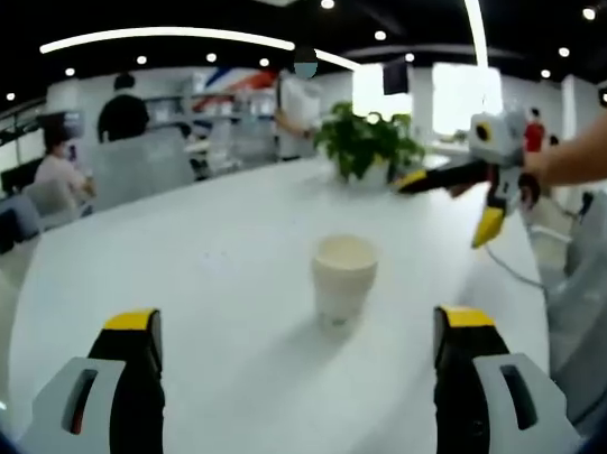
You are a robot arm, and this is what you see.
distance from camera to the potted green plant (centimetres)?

69.4 cm

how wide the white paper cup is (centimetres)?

6.1 cm

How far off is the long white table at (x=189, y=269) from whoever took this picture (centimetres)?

40.3 cm

